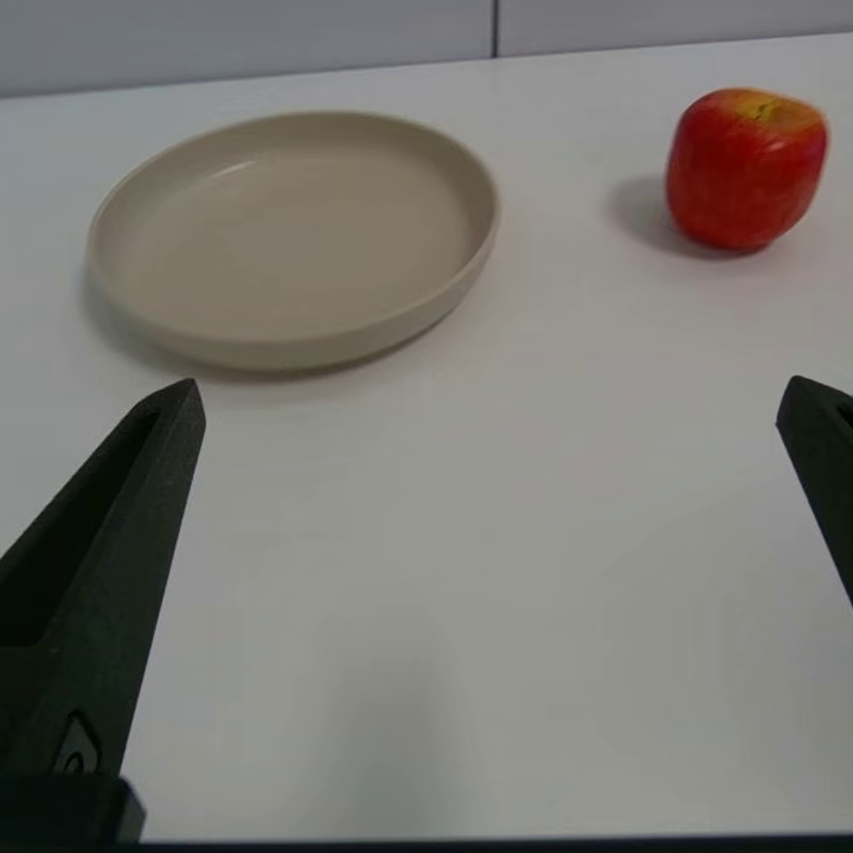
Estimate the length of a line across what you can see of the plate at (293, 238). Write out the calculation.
Physical span ≈ 20.5 cm
Edges: (87, 257), (495, 226)
Span in the image = √((495 - 87)² + (257 - 226)²) = 409 px
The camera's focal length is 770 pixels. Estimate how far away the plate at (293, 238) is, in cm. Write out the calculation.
Distance from the camera = focal length · physical span / span in the image = 770 · 20.5 / 409 = 38.6 cm
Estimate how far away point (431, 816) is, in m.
0.225
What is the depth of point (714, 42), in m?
0.616
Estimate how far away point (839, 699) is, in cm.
24.3
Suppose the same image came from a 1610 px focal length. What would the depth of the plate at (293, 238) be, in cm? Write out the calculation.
Distance from the camera = focal length · physical span / span in the image = 1610 · 20.5 / 409 = 80.7 cm
